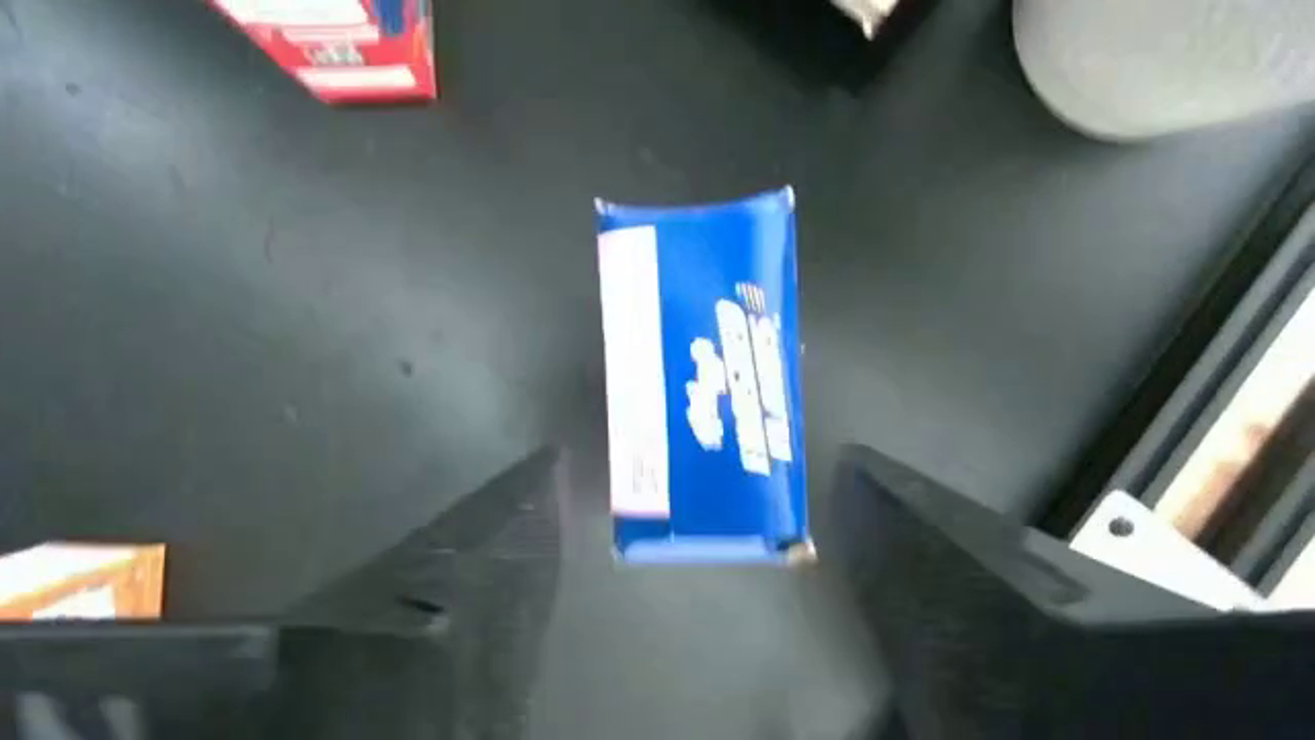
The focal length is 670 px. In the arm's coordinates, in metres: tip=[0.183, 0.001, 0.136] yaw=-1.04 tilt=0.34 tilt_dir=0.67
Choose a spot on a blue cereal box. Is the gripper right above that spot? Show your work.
Blue cereal box: pixel (695, 264)
Spot straight below the gripper: (714, 463)
Gap right in the image ≈ -0.004 m
Gap up in the image ≈ 0.037 m
Image right, in the arm's axes = (cos(yaw), sin(yaw)) = (cos(-1.04), sin(-1.04)) = (0.506, -0.862)
Image up, in the arm's axes = (-sin(yaw), cos(yaw)) = (0.862, 0.506)
Move = gap right × image right + gap up × image up = -0.004 × (0.506, -0.862) + 0.037 × (0.862, 0.506) = (0.030, 0.022) m
Goal = tip + move = (0.183, 0.001) + (0.030, 0.022) = (0.213, 0.023) m
Distance to move = √(0.030² + 0.022²) = 0.037 m
Lined up (within 0.02 m)? 0.037 ≥ 0.02, so no
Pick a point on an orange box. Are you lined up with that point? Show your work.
Orange box: pixel (66, 578)
Spot straight below the gripper: (714, 463)
Gap right in the image ≈ -0.200 m
Gap up in the image ≈ -0.051 m
Image right, in the arm's axes = (cos(yaw), sin(yaw)) = (cos(-1.04), sin(-1.04)) = (0.506, -0.862)
Image up, in the arm's axes = (-sin(yaw), cos(yaw)) = (0.862, 0.506)
Move = gap right × image right + gap up × image up = -0.200 × (0.506, -0.862) + (-0.051) × (0.862, 0.506) = (-0.145, 0.147) m
Goal = tip + move = (0.183, 0.001) + (-0.145, 0.147) = (0.038, 0.148) m
Distance to move = √((-0.145)² + 0.147²) = 0.206 m
Lined up (within 0.02 m)? 0.206 ≥ 0.02, so no
